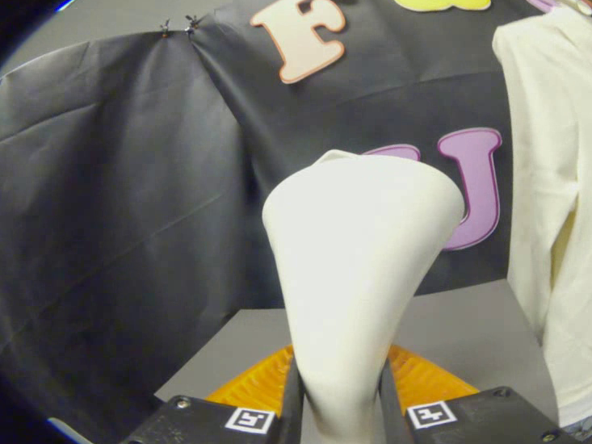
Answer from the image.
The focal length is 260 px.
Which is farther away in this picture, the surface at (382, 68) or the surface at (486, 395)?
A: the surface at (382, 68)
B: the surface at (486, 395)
A
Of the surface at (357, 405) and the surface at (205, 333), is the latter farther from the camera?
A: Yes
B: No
A
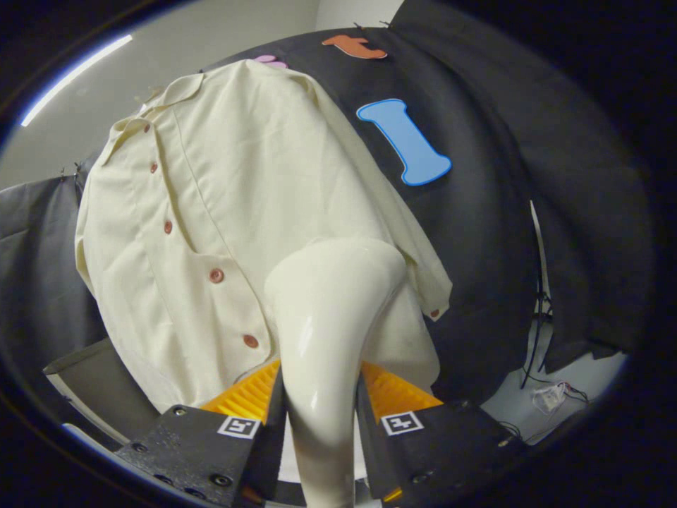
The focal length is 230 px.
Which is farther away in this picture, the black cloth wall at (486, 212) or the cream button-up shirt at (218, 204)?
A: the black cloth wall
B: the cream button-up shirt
A
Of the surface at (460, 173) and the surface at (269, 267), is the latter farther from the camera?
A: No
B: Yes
A
